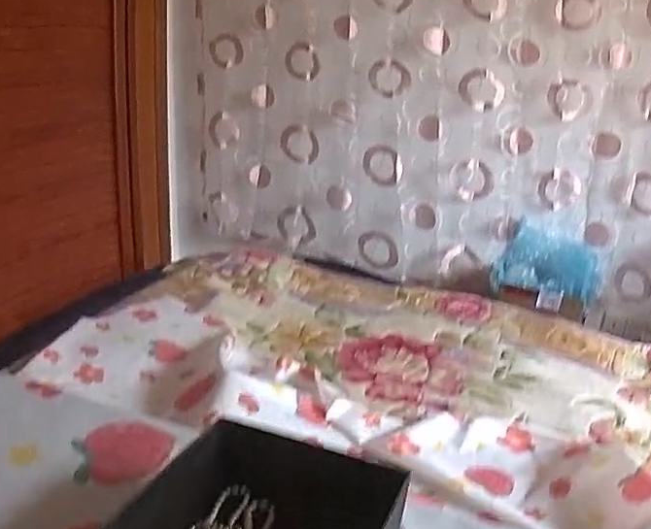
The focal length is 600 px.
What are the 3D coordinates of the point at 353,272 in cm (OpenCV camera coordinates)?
(7.4, 2.0, 162.7)

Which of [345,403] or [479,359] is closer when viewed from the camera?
[345,403]

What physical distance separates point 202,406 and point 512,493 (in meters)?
0.466

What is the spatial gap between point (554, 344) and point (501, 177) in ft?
2.924

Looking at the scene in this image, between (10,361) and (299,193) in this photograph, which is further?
(299,193)

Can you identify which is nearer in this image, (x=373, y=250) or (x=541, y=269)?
(x=541, y=269)

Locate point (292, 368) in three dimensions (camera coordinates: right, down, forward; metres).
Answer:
(-0.059, 0.188, 1.072)

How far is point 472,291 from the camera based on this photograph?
2.155 m

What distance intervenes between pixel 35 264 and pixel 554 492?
107.0 centimetres

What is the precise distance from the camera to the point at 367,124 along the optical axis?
83.75 inches

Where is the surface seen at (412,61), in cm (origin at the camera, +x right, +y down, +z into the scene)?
(30.9, -72.4, 201.1)

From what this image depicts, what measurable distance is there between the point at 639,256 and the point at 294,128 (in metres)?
1.307

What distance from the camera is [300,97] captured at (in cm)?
218.4

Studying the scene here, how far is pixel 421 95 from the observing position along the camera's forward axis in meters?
2.033

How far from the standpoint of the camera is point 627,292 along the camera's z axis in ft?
6.285

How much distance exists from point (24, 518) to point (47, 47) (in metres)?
1.060

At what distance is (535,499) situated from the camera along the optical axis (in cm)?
77.4

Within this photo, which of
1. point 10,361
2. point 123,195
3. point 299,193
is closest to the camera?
point 10,361

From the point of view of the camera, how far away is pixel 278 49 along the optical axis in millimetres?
2159

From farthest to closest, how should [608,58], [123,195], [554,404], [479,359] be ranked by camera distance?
[608,58] → [123,195] → [479,359] → [554,404]

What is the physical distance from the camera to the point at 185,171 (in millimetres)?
2429

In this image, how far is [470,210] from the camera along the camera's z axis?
2090 millimetres

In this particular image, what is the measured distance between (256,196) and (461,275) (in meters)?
0.840
